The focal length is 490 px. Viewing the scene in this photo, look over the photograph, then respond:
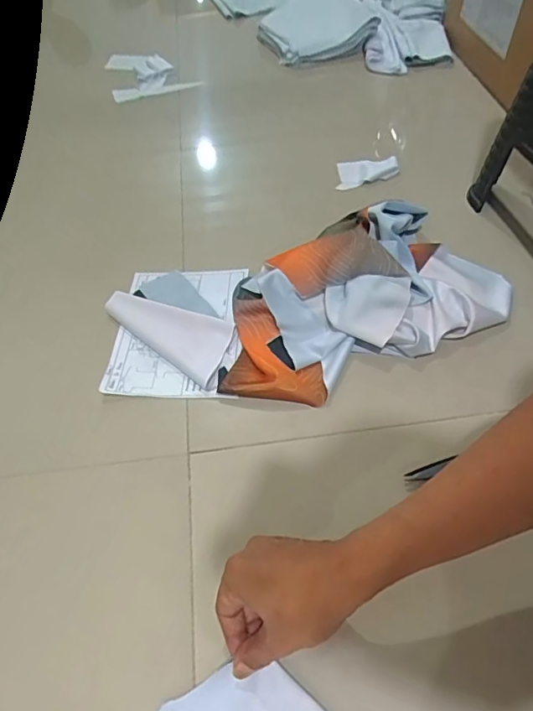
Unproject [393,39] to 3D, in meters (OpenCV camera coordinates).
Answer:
(0.263, -0.655, 1.017)

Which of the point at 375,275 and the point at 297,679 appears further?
the point at 375,275

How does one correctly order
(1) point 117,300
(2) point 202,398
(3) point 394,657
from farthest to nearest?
(1) point 117,300
(2) point 202,398
(3) point 394,657

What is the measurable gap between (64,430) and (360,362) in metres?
0.346

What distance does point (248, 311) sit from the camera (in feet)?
1.986

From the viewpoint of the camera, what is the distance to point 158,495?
0.501 metres

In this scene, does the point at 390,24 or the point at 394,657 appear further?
the point at 390,24

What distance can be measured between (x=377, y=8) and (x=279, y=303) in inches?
35.72

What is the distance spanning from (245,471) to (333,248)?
29.8 cm

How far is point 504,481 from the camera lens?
322 mm

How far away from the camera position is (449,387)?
0.555m

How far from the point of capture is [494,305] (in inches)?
23.89

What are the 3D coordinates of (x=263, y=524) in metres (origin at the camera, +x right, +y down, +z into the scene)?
(-0.003, 0.166, 0.481)

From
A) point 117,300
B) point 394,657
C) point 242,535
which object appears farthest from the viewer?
point 117,300

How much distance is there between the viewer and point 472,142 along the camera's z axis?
3.707 feet

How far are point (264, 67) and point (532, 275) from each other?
92.3 centimetres

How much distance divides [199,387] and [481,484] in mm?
333

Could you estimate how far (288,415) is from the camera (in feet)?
1.774

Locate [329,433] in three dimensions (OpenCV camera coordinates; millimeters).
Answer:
(68, 84, 526)

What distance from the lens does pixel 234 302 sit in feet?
2.013

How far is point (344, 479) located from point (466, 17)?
97.5cm

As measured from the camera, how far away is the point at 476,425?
0.527 metres

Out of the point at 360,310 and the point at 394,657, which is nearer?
the point at 394,657
